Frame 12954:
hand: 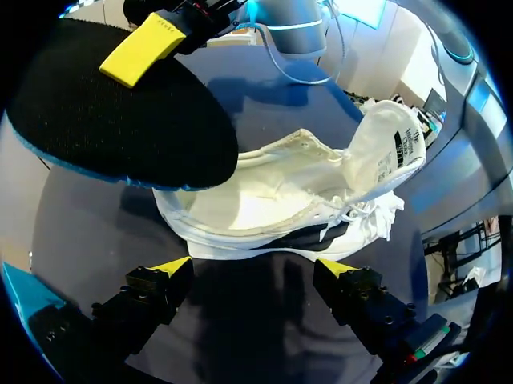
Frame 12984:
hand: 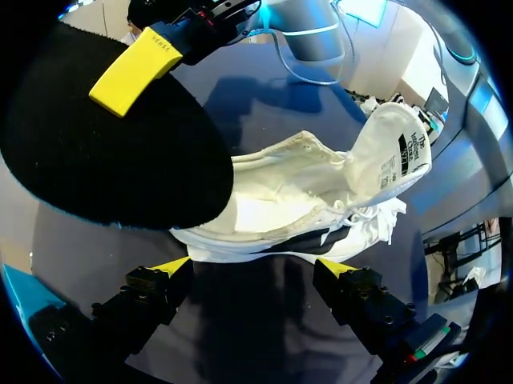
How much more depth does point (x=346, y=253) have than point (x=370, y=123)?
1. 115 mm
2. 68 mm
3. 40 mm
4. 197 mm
2
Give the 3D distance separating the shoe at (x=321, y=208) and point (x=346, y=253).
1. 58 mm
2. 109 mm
2
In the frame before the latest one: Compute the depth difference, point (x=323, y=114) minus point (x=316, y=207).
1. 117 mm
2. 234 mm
2
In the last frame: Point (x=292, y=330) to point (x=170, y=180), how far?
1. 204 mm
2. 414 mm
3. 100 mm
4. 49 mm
1
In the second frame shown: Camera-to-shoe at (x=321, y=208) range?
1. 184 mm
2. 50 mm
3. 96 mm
3
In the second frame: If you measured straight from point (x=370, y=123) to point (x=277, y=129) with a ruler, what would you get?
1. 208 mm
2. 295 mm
1
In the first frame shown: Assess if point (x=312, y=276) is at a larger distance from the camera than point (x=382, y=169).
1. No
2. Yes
2
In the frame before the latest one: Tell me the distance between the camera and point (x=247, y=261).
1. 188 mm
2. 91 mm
1
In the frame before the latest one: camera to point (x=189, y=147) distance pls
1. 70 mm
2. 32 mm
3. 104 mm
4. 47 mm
1
